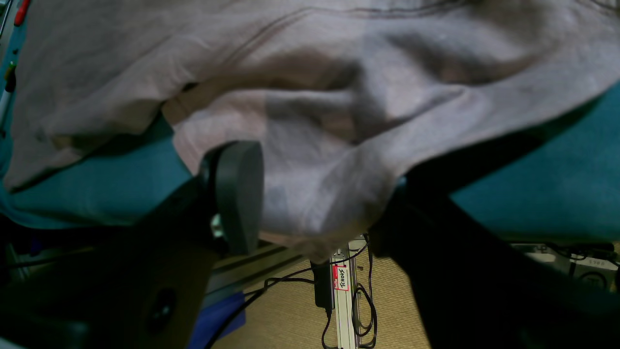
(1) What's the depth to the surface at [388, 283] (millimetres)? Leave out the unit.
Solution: 838
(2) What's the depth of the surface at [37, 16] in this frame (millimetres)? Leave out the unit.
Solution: 237
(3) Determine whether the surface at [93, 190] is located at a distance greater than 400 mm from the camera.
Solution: No
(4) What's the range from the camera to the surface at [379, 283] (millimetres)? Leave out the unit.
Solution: 848
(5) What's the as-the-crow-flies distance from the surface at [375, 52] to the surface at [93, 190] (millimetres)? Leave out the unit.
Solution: 184
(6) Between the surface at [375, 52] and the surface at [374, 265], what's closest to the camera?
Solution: surface at [375, 52]
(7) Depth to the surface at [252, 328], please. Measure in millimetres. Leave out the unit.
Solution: 1059
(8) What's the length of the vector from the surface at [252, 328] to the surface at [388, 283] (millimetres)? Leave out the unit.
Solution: 595
